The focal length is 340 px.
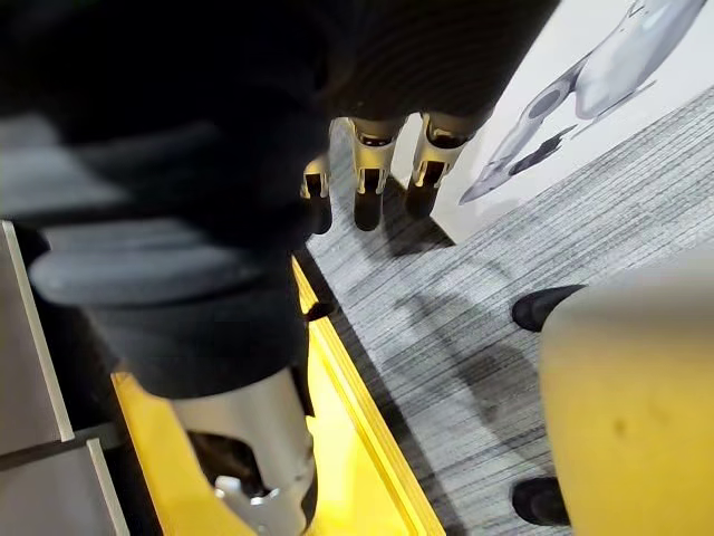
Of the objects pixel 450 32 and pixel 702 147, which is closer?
pixel 450 32

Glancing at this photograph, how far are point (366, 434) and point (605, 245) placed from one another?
39.1 cm

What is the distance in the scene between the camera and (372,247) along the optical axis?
55.1cm

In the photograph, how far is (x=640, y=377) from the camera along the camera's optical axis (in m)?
0.11

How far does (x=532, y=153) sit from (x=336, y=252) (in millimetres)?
336

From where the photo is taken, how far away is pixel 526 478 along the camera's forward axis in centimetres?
46.5

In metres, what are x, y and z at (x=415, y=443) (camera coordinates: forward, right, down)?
(0.528, 0.107, 0.256)

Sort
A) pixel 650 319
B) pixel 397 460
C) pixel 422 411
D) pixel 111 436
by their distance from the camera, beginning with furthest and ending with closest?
pixel 111 436 > pixel 422 411 > pixel 397 460 > pixel 650 319

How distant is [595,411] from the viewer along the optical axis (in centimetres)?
12.4

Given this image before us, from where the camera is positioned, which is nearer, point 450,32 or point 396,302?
point 450,32

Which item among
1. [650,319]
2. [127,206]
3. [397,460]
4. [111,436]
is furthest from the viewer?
[111,436]

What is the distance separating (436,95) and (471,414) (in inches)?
19.99

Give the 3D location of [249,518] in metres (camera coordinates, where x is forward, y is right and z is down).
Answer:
(0.079, -0.023, 0.056)

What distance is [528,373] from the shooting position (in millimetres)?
469

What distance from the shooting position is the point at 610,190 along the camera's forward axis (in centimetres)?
43.9

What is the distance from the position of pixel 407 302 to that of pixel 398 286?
0.093ft

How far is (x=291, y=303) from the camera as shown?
68mm

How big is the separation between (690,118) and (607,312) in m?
0.48

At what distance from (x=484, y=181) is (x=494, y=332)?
10.03 inches

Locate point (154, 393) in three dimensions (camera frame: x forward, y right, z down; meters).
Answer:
(0.062, -0.036, 0.021)

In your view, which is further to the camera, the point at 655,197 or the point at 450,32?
the point at 655,197

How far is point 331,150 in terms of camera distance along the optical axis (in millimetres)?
576

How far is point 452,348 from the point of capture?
507 millimetres
